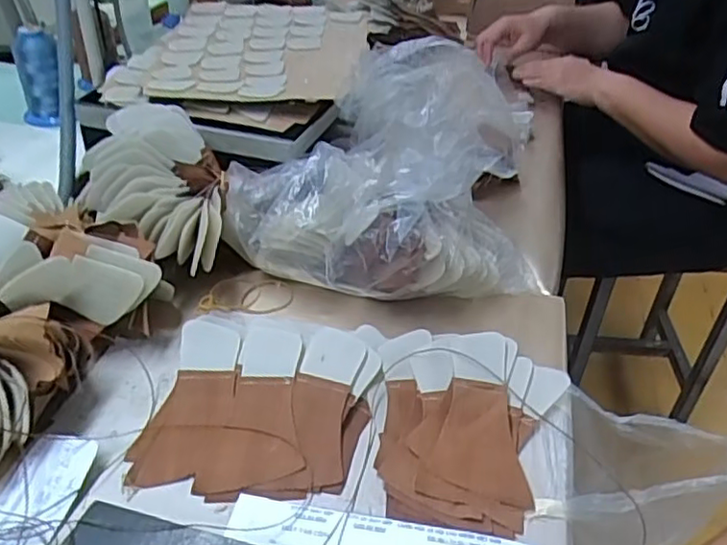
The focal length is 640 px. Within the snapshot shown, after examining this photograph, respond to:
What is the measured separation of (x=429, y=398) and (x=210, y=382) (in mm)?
176

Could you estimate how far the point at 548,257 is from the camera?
687mm

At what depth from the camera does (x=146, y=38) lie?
102.1cm

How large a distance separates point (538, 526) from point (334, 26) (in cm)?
67.0

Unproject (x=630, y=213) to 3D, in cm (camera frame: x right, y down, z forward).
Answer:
(42.2, -9.3, 98.2)

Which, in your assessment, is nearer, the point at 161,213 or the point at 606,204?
the point at 161,213

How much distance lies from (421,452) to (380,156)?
11.65 inches

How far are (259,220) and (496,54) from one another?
0.70m

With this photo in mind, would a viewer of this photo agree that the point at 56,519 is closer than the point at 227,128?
Yes

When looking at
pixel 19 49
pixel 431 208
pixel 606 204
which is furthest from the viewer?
pixel 606 204

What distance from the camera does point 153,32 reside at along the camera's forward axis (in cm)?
101.8

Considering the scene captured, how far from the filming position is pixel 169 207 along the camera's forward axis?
585 mm

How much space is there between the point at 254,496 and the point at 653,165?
2.676 feet

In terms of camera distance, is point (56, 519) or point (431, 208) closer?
point (56, 519)

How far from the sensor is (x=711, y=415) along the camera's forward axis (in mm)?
1445

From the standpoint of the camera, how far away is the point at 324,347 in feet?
1.77

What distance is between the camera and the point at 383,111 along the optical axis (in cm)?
60.6

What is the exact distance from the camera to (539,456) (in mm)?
477

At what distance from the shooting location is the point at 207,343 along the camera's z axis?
55.6 centimetres

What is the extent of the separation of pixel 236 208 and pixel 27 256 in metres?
0.17

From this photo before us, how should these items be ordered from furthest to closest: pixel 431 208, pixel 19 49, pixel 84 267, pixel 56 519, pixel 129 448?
1. pixel 19 49
2. pixel 431 208
3. pixel 84 267
4. pixel 129 448
5. pixel 56 519

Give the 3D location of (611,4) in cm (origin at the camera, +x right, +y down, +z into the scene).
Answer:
(45.1, -48.9, 113.3)

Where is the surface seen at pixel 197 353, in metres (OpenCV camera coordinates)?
(-0.140, 0.069, 0.550)
